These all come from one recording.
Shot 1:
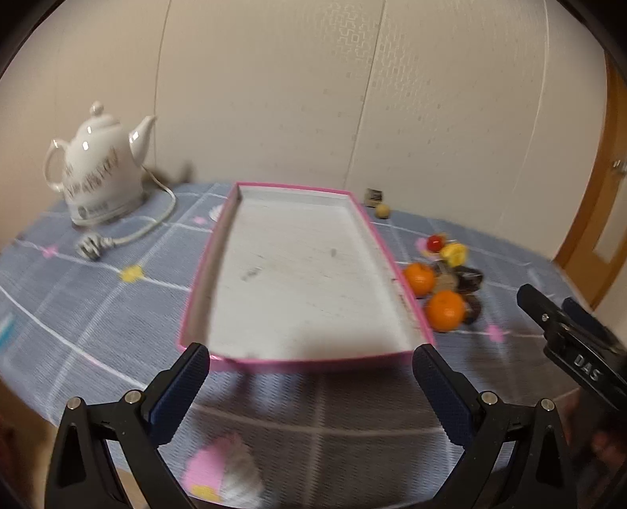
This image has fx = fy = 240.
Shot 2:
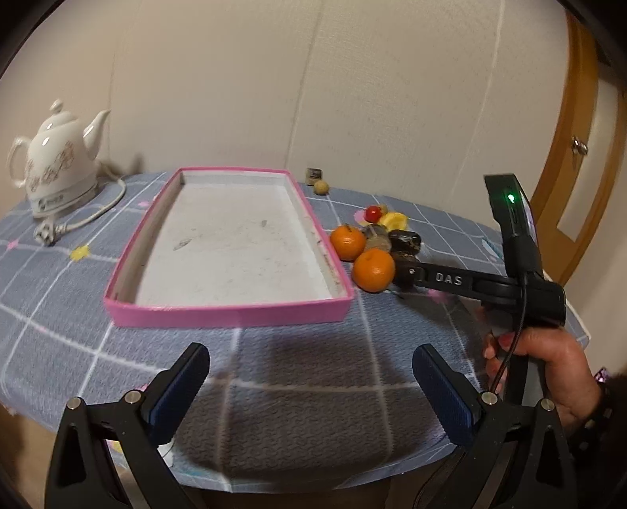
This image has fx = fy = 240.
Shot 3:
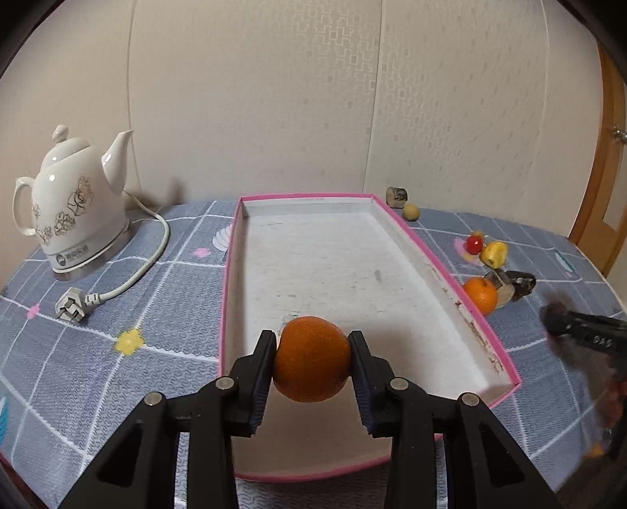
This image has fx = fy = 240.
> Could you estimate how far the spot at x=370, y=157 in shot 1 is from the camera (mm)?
414
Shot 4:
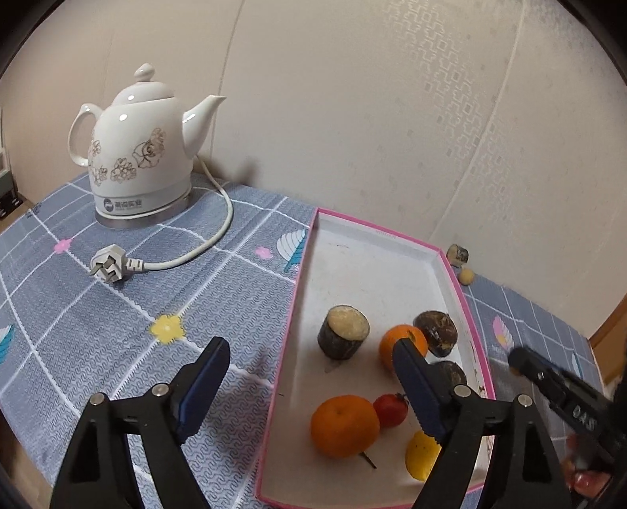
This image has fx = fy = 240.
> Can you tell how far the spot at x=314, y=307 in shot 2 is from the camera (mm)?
172
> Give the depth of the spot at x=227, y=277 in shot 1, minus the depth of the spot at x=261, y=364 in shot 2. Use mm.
83
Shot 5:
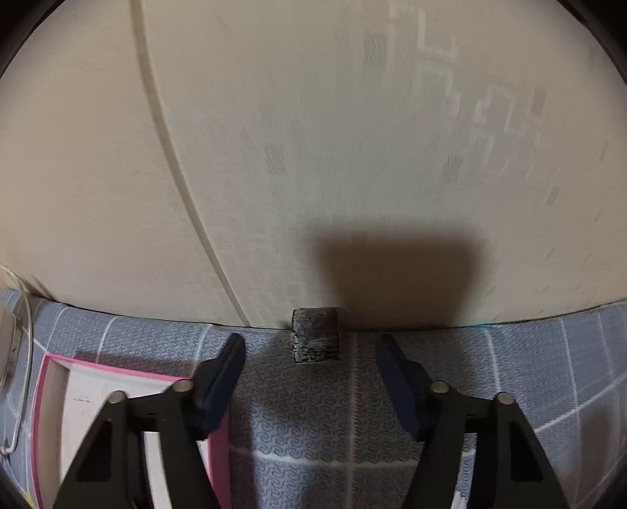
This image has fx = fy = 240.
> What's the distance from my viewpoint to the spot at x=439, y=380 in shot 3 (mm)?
141
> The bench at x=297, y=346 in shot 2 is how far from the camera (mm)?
168
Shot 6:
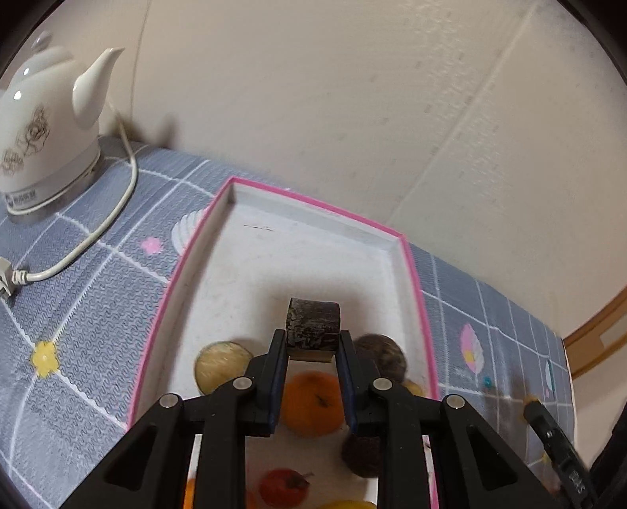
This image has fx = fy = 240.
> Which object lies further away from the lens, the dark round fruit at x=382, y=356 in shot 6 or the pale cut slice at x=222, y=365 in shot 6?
dark round fruit
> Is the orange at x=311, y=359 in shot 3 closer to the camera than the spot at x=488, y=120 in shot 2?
Yes.
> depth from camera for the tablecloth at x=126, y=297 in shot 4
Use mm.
165
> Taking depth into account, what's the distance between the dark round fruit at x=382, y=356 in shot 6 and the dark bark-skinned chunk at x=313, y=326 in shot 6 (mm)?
71
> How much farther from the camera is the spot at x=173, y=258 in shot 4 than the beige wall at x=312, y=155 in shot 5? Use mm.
144
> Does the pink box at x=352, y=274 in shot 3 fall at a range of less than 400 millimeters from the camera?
Yes.
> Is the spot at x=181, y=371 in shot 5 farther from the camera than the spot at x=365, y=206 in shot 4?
No.
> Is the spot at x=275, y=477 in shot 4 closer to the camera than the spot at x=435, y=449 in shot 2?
Yes.
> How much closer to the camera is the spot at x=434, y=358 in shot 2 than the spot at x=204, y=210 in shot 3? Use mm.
252
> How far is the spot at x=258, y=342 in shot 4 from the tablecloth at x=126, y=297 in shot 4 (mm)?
126
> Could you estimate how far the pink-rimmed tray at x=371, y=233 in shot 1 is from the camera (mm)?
307
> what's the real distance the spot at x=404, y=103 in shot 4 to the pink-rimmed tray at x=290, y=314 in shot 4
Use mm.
303
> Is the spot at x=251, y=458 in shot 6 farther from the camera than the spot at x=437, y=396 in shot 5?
Yes.
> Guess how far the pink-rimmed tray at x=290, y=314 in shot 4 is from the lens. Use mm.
168
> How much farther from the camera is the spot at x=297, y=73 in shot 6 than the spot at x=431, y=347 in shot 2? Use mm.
103
